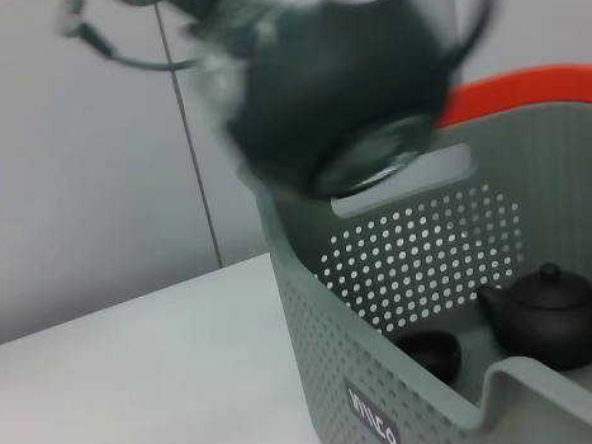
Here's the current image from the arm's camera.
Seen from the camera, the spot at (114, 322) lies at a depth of 0.737 meters.
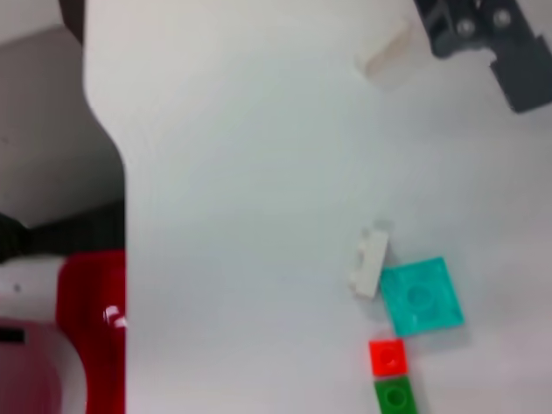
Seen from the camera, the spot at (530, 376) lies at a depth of 0.239 meters.
